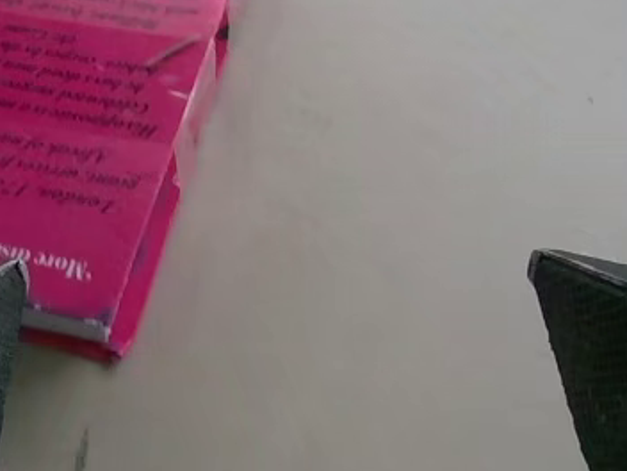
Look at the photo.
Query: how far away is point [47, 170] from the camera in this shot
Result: 148 millimeters
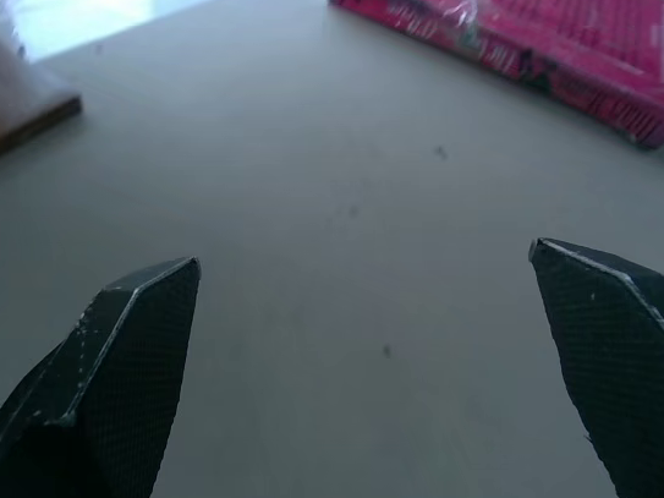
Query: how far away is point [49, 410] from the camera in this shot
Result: 57 millimeters
